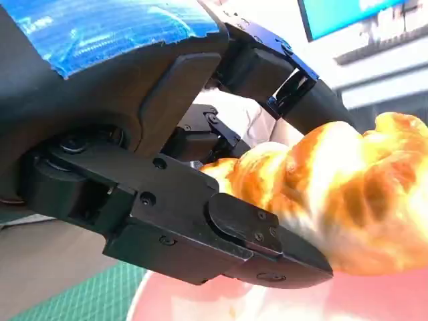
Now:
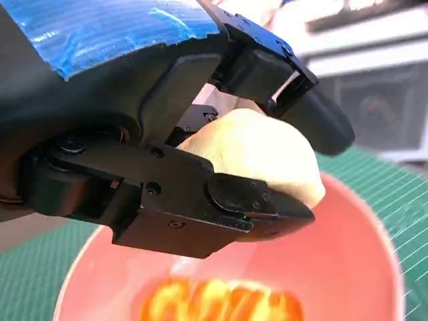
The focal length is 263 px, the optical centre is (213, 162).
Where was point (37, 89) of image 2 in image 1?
on the gripper
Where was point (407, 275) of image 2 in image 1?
out of view
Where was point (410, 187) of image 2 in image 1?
out of view
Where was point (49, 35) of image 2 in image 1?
moved
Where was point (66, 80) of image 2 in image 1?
on the gripper
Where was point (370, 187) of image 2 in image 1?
out of view
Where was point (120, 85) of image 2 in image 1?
on the gripper
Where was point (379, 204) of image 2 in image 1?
out of view
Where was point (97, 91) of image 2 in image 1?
on the gripper
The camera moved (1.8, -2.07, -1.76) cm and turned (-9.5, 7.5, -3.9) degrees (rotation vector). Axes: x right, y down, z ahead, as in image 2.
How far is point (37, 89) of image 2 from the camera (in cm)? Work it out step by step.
In image 1: it moves with the camera, so can't triangulate
Depth by eye ~ 5.0 cm
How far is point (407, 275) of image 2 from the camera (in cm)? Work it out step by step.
In image 1: out of view, so can't triangulate
Depth by eye ~ 21.6 cm
